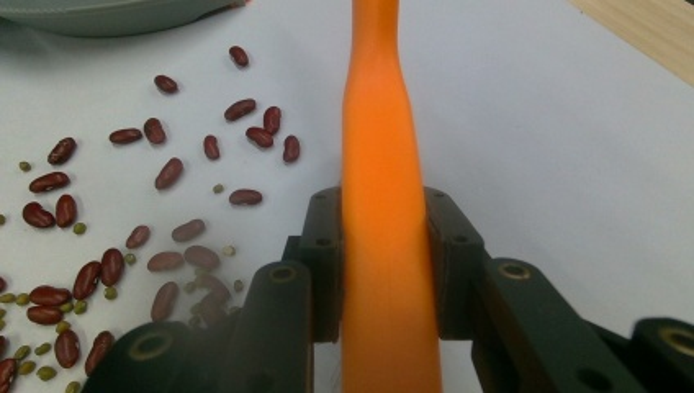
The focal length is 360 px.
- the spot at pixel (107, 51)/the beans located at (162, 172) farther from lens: the spot at pixel (107, 51)
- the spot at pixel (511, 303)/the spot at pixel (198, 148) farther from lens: the spot at pixel (198, 148)
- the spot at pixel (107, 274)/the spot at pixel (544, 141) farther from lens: the spot at pixel (544, 141)
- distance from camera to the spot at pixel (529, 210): 16.4 cm
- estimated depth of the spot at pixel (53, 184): 16.8 cm
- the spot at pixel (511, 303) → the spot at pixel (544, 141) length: 14.7 cm
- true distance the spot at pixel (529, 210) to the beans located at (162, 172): 17.3 cm
